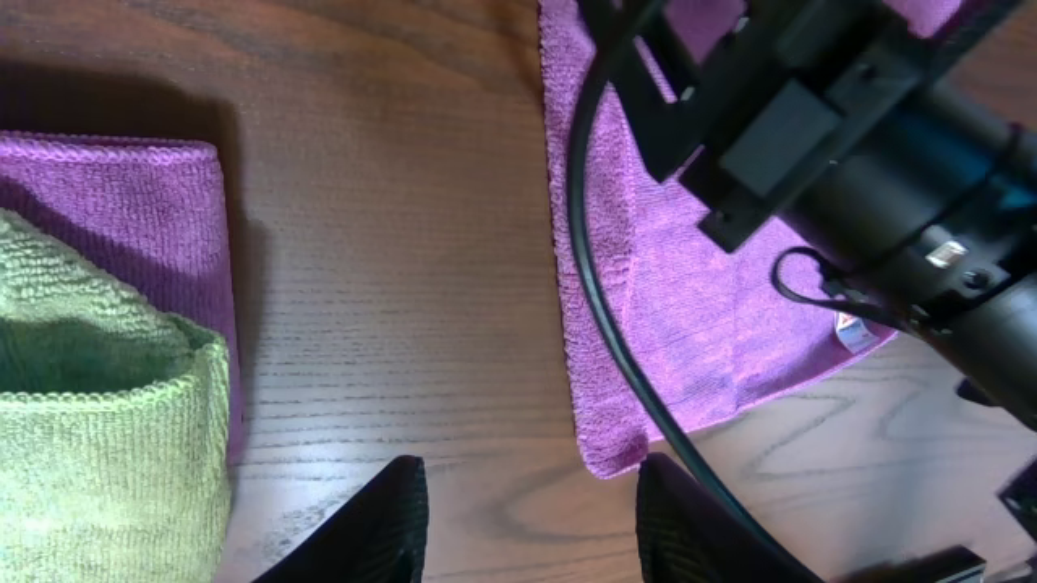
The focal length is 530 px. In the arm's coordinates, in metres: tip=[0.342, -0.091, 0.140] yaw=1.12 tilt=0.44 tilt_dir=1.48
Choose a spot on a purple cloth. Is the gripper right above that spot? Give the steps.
Purple cloth: pixel (120, 195)
Where the gripper would land: (379, 274)
Gap right in the picture ≈ -0.077 m
Gap up in the picture ≈ 0.042 m
Picture right, in the arm's axes = (cos(yaw), sin(yaw)) = (cos(1.12), sin(1.12)) = (0.436, 0.900)
Picture up, in the arm's axes = (-sin(yaw), cos(yaw)) = (-0.900, 0.436)
Move = gap right × picture right + gap up × picture up = -0.077 × (0.436, 0.900) + 0.042 × (-0.900, 0.436) = (-0.071, -0.051) m
Goal = tip + move = (0.342, -0.091) + (-0.071, -0.051) = (0.271, -0.142) m
Distance to move = √((-0.071)² + (-0.051)²) = 0.087 m
Lined up (within 0.02 m)? 0.087 ≥ 0.02, so no
